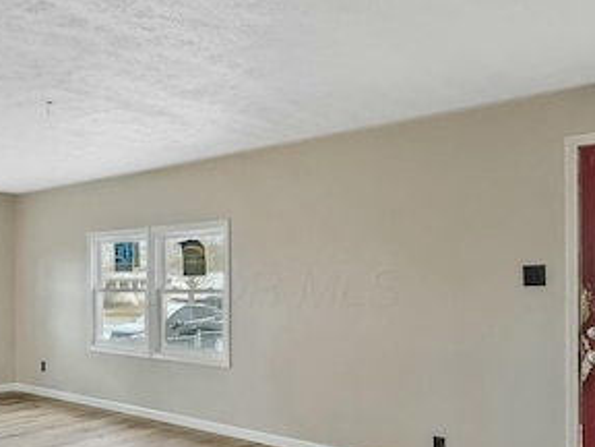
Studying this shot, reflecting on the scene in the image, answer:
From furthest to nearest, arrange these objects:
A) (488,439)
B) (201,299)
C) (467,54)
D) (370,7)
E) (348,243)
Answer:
(201,299) > (348,243) > (488,439) > (467,54) > (370,7)

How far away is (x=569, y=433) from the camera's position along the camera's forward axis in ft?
11.1

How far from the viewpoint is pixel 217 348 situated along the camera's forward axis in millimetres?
5256

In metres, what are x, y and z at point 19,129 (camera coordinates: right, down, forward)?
(-2.02, -0.66, 4.17)

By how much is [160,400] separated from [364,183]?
9.74 ft

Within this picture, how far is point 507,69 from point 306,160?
182 cm

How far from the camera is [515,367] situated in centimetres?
360

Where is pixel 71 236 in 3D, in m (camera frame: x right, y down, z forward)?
(-2.61, 0.18, 6.50)

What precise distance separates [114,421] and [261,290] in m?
2.09

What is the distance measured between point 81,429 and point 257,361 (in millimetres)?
1826

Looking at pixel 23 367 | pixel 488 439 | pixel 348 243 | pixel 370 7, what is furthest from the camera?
pixel 23 367

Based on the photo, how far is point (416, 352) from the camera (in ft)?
13.1

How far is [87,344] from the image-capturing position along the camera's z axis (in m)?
6.20

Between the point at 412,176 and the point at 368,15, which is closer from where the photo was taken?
the point at 368,15

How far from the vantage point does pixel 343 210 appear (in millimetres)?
4474

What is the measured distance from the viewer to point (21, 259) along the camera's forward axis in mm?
7049

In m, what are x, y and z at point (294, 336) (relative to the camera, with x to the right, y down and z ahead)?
(-0.04, 0.93, 4.64)

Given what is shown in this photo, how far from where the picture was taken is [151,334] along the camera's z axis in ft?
18.4

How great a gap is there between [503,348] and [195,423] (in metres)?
2.92

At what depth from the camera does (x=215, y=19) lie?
256 cm

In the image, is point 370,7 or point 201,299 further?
point 201,299

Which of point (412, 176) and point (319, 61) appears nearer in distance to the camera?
point (319, 61)

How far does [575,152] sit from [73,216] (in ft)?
16.9
